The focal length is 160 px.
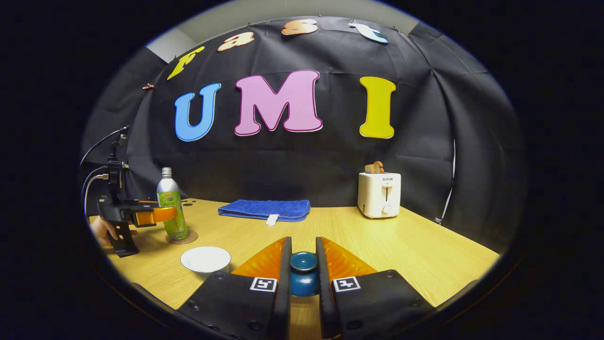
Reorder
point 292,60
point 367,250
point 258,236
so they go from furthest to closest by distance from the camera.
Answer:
1. point 292,60
2. point 258,236
3. point 367,250

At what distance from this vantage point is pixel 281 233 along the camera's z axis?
399mm

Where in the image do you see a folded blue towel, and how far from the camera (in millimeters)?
(264, 209), 587 millimeters

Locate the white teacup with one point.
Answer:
[205, 259]

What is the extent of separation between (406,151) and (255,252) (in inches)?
27.61

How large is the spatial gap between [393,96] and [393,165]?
36.5 centimetres

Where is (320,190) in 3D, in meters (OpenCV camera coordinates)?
(0.081, 0.080, 0.675)

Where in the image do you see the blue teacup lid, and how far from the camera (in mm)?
(303, 271), 92 mm

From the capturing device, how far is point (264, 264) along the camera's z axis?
88mm

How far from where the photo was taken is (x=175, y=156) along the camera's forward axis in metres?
0.680

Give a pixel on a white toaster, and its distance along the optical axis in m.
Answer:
(380,193), 0.439 m

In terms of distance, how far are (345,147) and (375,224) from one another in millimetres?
372

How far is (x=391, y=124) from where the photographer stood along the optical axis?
53.8 cm

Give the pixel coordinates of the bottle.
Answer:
(169, 190)

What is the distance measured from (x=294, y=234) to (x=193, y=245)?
278 mm

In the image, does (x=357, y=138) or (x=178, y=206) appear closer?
(x=178, y=206)

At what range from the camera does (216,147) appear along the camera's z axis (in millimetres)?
654

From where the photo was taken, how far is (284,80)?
54.9 cm

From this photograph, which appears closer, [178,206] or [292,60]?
[178,206]

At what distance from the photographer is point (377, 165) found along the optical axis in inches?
21.12

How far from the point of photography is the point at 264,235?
375 mm

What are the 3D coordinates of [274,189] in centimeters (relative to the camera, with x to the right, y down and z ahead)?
(-13.2, 7.7, 69.0)
